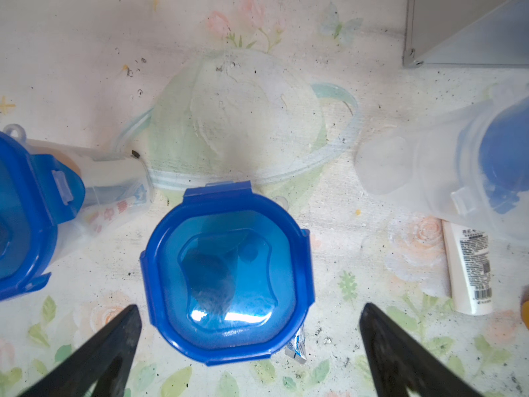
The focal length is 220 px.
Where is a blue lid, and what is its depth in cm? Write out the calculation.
Pixel: (228, 275)
Endpoints: (144, 283), (310, 263)
Apparent span = sqrt((310 - 144)^2 + (283 - 263)^2) = 167 px
Actual span: about 8.2 cm
Distance = focal length * actual span / apparent span = 220 * 8.2 / 167 = 10.8 cm
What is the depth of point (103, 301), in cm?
26.2
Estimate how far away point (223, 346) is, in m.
0.113
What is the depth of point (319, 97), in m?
0.246
